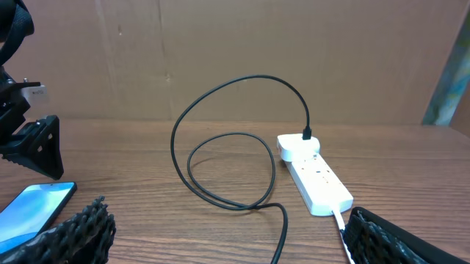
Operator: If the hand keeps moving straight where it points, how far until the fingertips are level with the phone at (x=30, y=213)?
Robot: 17.4 cm.
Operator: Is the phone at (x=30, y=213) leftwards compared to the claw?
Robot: Yes.
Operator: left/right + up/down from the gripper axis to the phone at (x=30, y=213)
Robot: 27.9 cm to the left, then 16.7 cm down.
